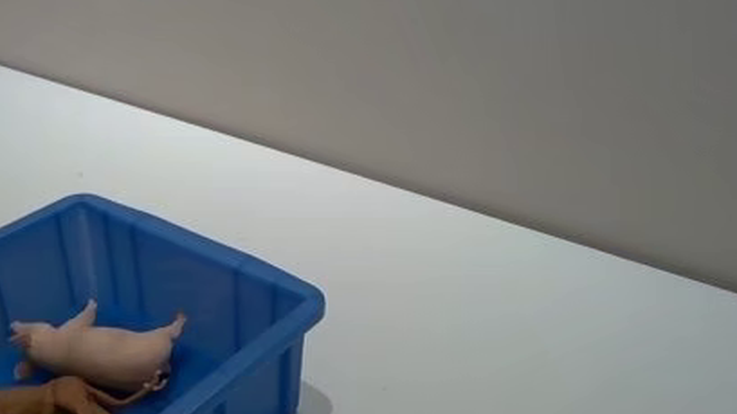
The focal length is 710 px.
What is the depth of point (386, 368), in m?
0.405
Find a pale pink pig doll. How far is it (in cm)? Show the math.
Location: (112, 357)
Opposite edges: (14, 334), (170, 352)
Span in the image = √((170 − 14)² + (352 − 334)²) = 157 px
Actual span ≈ 8.3 cm
Depth = focal length × actual span / span in the image = 710 × 8.3 / 157 = 37.5 cm
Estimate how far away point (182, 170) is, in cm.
60.8
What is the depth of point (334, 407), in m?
0.378
